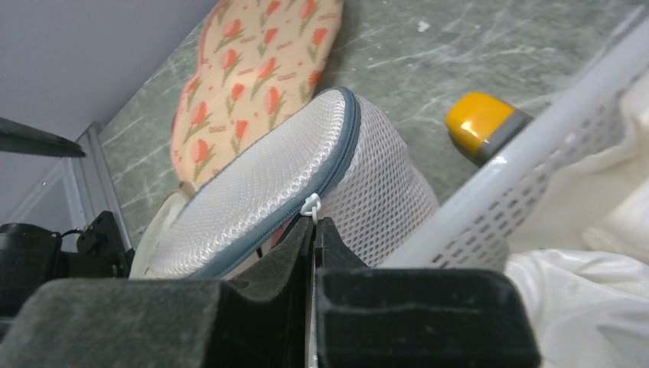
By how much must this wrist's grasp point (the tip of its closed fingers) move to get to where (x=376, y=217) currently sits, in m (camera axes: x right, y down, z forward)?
(0.030, 0.000, 0.027)

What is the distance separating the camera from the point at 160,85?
51.8 centimetres

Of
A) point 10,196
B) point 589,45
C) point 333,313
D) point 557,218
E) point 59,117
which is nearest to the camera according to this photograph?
point 333,313

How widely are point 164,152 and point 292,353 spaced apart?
460 mm

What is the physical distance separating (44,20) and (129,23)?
3.89 inches

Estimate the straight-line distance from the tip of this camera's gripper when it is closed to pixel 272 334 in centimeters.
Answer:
9.8

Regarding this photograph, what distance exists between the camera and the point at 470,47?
31.1 cm

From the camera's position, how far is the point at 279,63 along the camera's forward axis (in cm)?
36.5

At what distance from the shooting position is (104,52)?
0.498 metres

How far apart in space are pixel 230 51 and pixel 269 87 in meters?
0.096

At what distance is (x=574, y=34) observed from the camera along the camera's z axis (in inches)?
10.79

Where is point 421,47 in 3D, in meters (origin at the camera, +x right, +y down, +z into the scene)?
(0.092, -0.136, 0.334)

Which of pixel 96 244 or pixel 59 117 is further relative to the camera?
pixel 59 117

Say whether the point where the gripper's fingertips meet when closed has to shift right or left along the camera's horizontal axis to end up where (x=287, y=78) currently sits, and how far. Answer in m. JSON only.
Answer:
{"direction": "left", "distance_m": 0.040}

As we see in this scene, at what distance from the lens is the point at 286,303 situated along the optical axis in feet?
0.190

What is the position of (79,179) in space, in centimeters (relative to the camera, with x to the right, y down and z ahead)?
(-40.6, -0.5, 53.2)

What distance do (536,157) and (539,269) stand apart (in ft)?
0.184

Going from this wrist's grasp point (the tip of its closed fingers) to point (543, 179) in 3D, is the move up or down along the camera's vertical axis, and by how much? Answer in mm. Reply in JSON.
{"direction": "up", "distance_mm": 20}

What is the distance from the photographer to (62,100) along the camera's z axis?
20.18 inches

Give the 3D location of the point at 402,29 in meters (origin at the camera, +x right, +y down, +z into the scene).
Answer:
(0.077, -0.162, 0.351)

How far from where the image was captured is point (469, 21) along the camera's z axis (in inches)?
12.59

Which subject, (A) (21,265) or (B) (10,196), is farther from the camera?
(B) (10,196)

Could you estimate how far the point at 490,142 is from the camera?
0.256m

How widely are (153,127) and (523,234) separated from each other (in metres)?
0.492

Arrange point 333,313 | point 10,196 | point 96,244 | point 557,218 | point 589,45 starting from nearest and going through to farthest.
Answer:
point 333,313, point 557,218, point 589,45, point 96,244, point 10,196

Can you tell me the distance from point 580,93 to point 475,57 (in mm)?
159

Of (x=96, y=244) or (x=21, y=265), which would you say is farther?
(x=96, y=244)
